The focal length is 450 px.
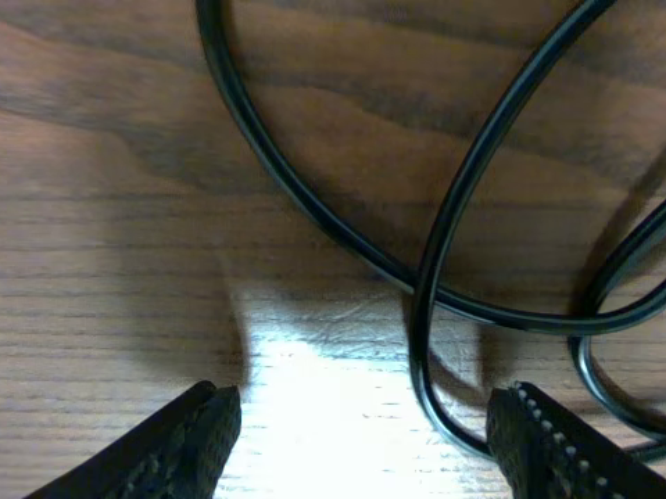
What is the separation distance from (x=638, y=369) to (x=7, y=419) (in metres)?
0.147

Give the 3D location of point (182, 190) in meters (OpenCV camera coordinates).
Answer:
(-0.030, -0.012, 0.091)

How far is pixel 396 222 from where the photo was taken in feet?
0.300

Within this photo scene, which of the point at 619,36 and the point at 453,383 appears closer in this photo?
the point at 619,36

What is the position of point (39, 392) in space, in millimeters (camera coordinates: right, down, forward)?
(-66, 33, 106)

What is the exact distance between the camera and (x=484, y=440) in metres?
0.106

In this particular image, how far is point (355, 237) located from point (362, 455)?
0.182 feet

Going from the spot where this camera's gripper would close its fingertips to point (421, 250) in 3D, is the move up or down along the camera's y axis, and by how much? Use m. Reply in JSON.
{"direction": "up", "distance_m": 0.034}

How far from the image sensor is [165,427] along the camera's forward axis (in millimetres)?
74

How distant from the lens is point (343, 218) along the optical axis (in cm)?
9.2

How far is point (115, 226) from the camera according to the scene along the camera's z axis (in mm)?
94

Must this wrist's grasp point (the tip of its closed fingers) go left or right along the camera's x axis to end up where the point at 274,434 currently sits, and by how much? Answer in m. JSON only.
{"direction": "left", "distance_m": 0.020}

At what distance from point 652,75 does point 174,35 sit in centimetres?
9.0

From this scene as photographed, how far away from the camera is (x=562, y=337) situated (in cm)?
9.8

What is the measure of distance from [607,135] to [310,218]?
6.1cm

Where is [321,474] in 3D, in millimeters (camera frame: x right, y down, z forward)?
(-3, 55, 111)

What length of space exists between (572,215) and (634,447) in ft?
0.205

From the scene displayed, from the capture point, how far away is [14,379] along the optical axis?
0.346 feet

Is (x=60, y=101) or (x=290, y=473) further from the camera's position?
(x=290, y=473)

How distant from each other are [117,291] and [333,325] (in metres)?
0.046

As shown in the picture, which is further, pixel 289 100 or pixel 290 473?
pixel 290 473

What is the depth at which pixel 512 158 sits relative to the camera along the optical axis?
0.285 feet

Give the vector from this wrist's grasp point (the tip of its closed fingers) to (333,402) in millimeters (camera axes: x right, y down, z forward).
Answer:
(-6, 2, 9)

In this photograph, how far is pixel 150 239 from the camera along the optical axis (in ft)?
0.310

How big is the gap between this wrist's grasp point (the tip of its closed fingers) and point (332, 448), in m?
0.020
